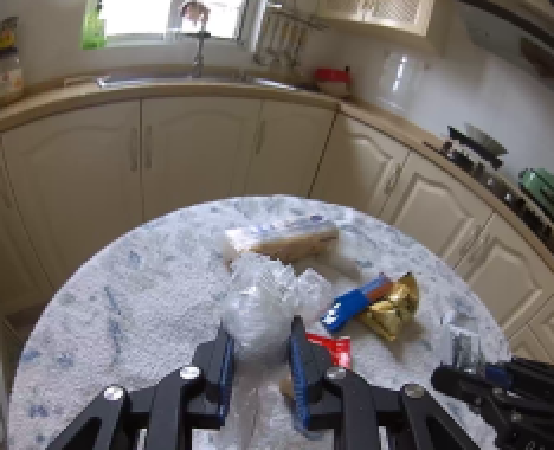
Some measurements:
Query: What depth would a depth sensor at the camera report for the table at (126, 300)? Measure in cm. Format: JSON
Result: {"estimate_cm": 20.4}
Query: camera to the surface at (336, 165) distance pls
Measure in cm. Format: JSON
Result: {"estimate_cm": 131.3}
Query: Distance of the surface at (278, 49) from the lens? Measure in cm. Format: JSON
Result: {"estimate_cm": 140.0}
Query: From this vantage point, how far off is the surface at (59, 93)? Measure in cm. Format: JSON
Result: {"estimate_cm": 57.0}
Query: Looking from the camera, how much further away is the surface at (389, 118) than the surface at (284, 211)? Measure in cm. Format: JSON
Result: {"estimate_cm": 114.1}
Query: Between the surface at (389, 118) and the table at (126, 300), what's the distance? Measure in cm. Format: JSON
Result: {"estimate_cm": 174.1}
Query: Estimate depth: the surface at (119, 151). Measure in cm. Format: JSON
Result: {"estimate_cm": 70.3}
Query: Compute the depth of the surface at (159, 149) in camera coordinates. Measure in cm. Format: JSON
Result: {"estimate_cm": 79.5}
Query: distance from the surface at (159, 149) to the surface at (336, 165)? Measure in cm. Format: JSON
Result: {"estimate_cm": 84.9}
